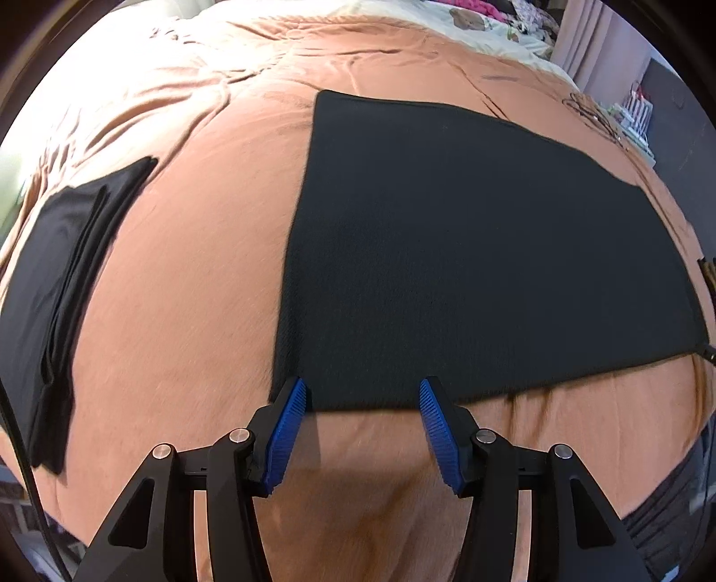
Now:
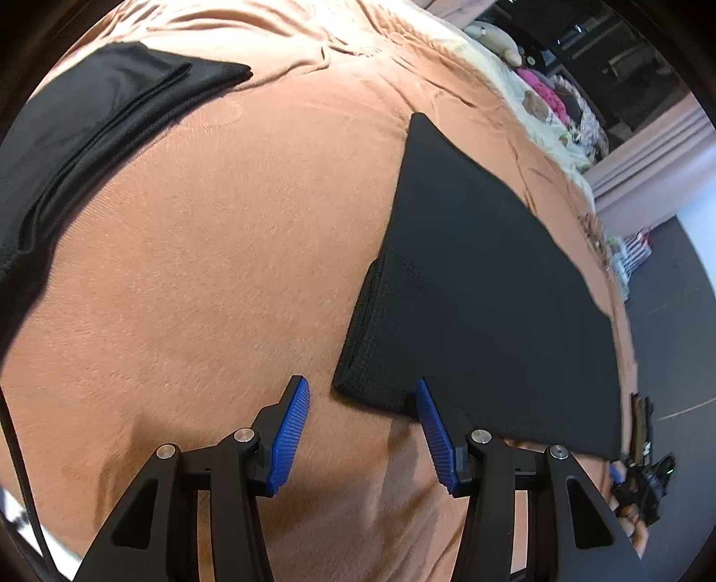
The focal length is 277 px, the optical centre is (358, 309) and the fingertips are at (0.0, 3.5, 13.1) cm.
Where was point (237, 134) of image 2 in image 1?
[156, 220]
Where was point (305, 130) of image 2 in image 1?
[208, 180]
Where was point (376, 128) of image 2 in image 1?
[278, 133]
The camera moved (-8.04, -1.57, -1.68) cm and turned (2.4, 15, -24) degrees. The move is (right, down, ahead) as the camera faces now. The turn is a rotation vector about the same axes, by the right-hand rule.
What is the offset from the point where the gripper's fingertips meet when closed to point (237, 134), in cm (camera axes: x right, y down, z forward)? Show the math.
In image 1: (156, 220)
Lens distortion: too large to triangulate
Depth ≈ 15.7 cm
Right of the camera ≈ -8.8 cm
Down from the camera ≈ -12.6 cm
Offset = (right, down, depth) - fingertips = (-8.8, -12.6, 15.7) - (0.0, 3.5, 13.1) = (-8.8, -16.1, 2.6) cm
Between the fingers? no
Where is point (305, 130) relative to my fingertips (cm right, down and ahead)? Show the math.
In image 1: (208, 180)
Lens distortion: too large to triangulate
Depth ≈ 19.1 cm
Right of the camera ≈ -4.4 cm
Down from the camera ≈ -14.7 cm
Offset = (right, down, depth) - fingertips = (-4.4, -14.7, 19.1) - (0.0, 3.5, 13.1) = (-4.4, -18.2, 6.0) cm
Between the fingers? no
